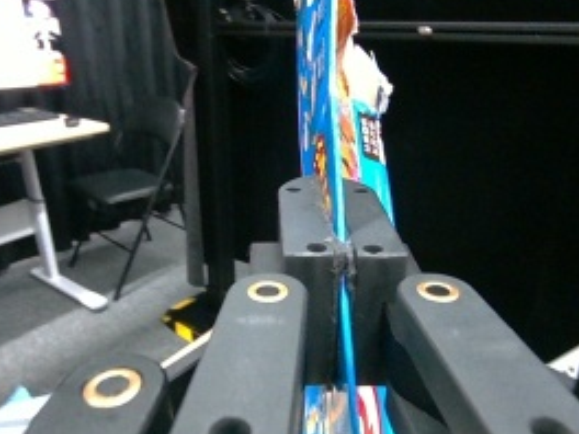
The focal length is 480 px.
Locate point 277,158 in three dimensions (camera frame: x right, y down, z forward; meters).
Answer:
(-0.039, -0.185, 1.534)

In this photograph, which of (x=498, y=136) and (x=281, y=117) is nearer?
(x=498, y=136)

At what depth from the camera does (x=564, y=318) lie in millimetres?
1026

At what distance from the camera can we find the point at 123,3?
2.350m

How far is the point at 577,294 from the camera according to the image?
3.266 feet

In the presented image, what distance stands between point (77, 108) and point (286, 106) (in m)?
1.266

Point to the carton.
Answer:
[323, 99]

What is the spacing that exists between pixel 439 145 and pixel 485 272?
1.049 ft

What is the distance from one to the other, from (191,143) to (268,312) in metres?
1.589

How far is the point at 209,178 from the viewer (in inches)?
64.30

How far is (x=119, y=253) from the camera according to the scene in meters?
2.393

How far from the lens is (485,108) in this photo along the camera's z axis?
102.8 cm

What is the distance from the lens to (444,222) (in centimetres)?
115.5

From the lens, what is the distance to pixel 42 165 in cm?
217.3

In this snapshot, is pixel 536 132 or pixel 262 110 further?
pixel 262 110

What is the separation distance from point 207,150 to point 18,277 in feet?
4.072

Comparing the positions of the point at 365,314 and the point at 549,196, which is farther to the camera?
the point at 549,196

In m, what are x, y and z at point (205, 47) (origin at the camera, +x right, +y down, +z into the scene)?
(-0.255, -0.513, 1.451)
